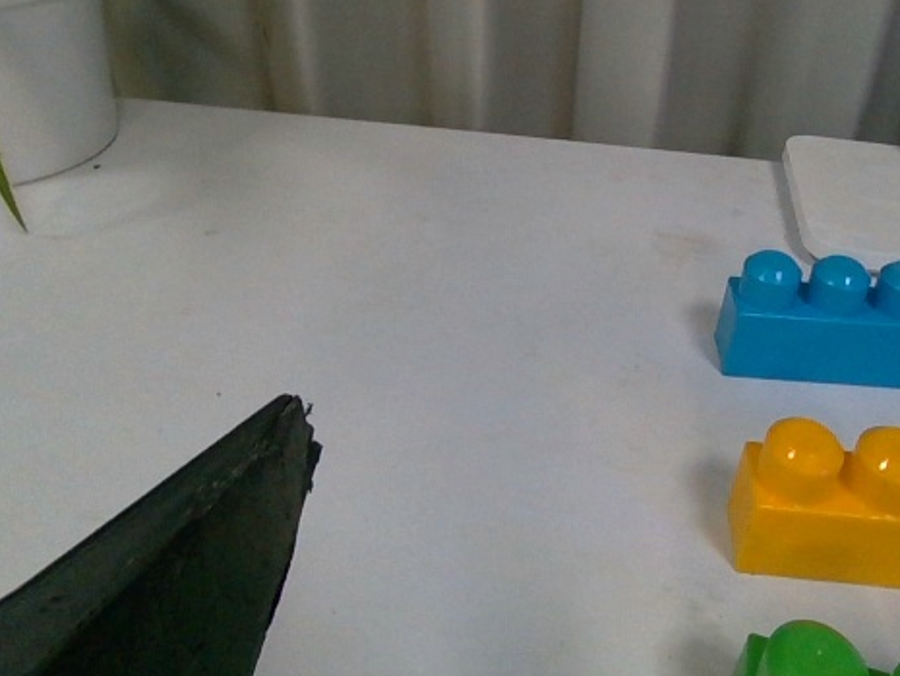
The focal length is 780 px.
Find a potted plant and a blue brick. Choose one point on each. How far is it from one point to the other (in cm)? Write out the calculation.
Potted plant: pixel (18, 72), depth ≈ 45.6 cm
Blue brick: pixel (835, 328), depth ≈ 36.1 cm
Offset in the image plane ≈ 47.3 cm
Depth offset = 45.6 - 36.1 = 9.5 cm
Total distance = sqrt(offset in the image plane^2 + depth offset^2) = sqrt(47.3^2 + 9.5^2) = 48.2 cm
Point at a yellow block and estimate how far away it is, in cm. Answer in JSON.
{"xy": [823, 512], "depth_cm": 26.6}
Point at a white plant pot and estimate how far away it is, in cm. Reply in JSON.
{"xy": [22, 18], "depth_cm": 44.0}
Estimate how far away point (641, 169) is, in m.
0.569
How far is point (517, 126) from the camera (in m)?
0.679
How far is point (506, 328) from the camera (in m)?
0.406
